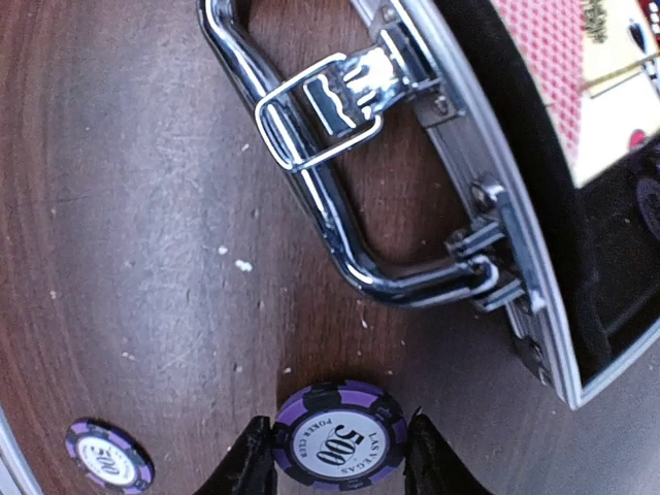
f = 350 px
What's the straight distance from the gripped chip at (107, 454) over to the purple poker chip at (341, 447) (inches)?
~4 in

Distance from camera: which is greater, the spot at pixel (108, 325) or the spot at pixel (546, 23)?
the spot at pixel (108, 325)

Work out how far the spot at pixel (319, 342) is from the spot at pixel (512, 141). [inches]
~3 in

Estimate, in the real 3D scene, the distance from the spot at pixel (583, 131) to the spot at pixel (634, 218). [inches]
~2 in

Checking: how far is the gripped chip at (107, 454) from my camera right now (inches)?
~4 in

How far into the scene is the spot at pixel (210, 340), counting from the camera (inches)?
~4 in

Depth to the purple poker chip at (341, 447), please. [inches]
~3 in

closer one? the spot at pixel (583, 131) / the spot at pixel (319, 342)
the spot at pixel (583, 131)

